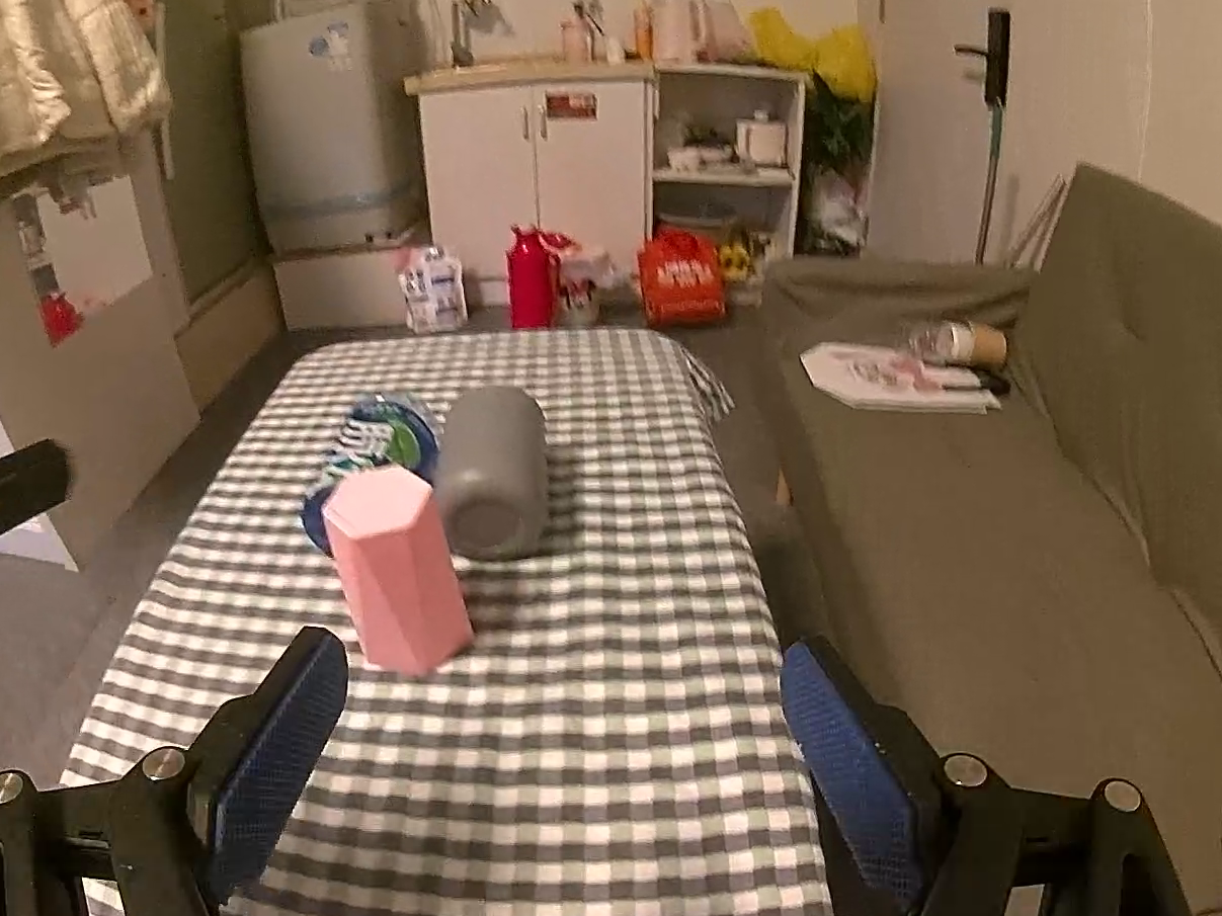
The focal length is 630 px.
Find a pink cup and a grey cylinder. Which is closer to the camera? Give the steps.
Pink cup: at (384, 524), depth ≈ 26.7 cm
Grey cylinder: at (491, 488), depth ≈ 34.5 cm
Depths: 26.7 < 34.5
Closer: pink cup
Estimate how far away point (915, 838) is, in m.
0.059
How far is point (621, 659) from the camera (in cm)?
31.2
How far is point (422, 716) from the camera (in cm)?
29.0
